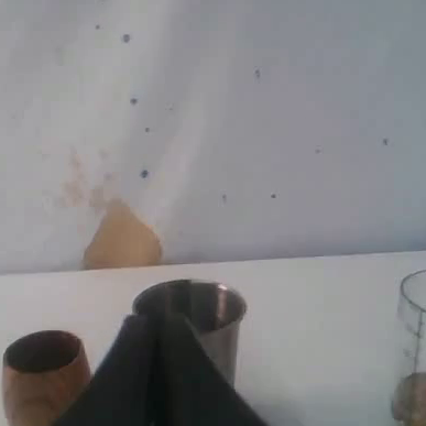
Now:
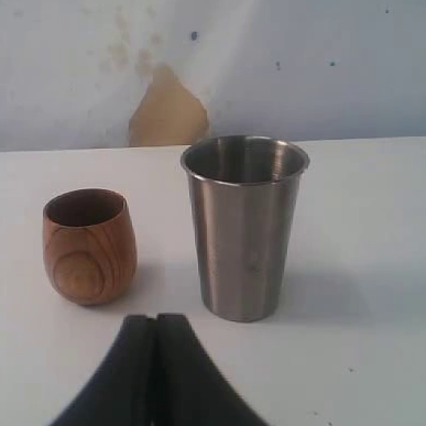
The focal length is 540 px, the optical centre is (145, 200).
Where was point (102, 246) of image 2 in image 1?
[60, 392]
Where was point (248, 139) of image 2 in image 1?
[192, 283]
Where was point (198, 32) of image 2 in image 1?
[149, 171]
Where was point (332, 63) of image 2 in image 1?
[273, 195]
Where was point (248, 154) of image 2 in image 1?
[193, 299]
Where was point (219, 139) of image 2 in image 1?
[166, 285]
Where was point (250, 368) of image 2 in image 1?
out of view
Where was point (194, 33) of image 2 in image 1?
[144, 172]
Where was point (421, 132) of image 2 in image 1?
[352, 254]
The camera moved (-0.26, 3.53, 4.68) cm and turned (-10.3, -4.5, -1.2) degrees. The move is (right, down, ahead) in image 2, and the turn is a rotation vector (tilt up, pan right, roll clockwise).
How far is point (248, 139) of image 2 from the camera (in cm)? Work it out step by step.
Same point in image 1: (192, 283)
Lens distortion: small
With the camera's turn undone = (192, 283) rotated by (10.3, 4.5, 1.2) degrees = (234, 187)
Parallax in y = 187 - 139 = 48 px
Pixels from centre = 187 - 200 = -13 px
Depth = (focal length * move down - pixels from centre * move ahead) / parallax = (540 * 3.53 - (-13) * 4.68) / 48 = (1906.2 - (-60.84)) / 48 = 1967.04 / 48 = 41.0 cm
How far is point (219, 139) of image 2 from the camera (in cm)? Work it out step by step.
Same point in image 1: (166, 285)
Lens distortion: small
With the camera's turn undone = (166, 285) rotated by (10.3, 4.5, 1.2) degrees = (208, 188)
Parallax in y = 188 - 139 = 49 px
Pixels from centre = 188 - 200 = -12 px
Depth = (focal length * move down - pixels from centre * move ahead) / parallax = (540 * 3.53 - (-12) * 4.68) / 49 = (1906.2 - (-56.16)) / 49 = 1962.36 / 49 = 40.0 cm
